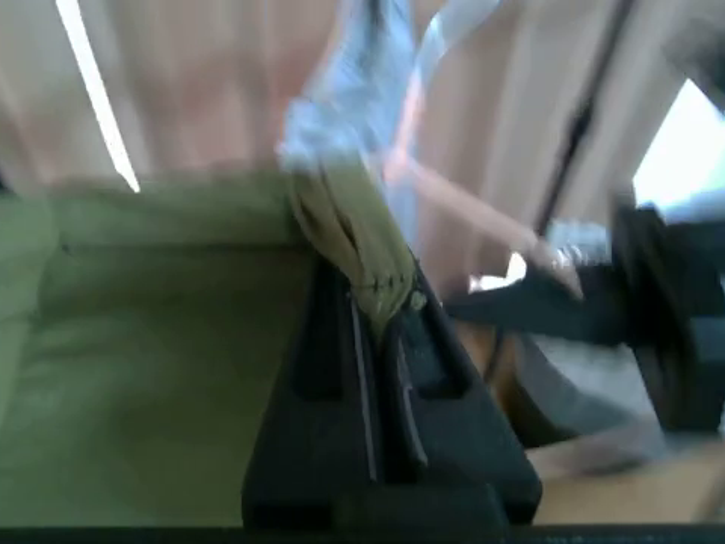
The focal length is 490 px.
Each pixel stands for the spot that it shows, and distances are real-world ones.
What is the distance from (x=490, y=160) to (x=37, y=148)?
785mm

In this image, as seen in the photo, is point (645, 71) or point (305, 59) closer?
point (305, 59)

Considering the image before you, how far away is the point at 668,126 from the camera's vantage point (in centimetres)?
114.0

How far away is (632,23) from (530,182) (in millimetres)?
335

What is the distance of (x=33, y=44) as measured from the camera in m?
0.501

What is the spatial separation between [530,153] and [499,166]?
0.074m

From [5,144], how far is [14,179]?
0.052 metres

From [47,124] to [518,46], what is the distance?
72.0 centimetres

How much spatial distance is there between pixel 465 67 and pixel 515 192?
1.218 ft

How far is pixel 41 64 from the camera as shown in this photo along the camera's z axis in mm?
517

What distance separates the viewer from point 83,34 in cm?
51.9

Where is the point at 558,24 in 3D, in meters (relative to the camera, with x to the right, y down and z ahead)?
(0.321, -0.408, 0.823)

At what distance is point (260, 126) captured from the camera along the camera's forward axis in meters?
0.717

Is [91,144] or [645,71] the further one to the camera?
[645,71]

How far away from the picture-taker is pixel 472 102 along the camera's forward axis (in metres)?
0.869

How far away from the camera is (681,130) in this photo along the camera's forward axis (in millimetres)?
1116

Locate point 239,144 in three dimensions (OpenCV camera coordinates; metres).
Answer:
(-0.184, -0.191, 0.715)

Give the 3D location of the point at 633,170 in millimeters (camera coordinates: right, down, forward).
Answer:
(657, -249, 1231)

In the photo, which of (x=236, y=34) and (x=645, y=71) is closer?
(x=236, y=34)

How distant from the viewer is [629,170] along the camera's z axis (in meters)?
1.222

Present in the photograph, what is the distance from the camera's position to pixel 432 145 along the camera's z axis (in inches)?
35.62
